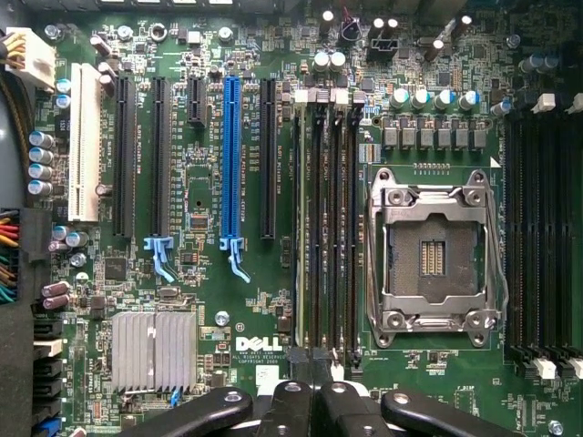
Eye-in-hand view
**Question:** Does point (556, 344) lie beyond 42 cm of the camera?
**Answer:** No

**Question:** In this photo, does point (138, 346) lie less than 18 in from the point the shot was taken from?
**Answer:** Yes

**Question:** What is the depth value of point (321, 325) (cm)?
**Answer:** 20.4

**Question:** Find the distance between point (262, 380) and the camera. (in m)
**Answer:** 0.206

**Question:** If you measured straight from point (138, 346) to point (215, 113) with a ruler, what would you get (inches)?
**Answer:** 5.4

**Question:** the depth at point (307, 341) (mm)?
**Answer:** 203

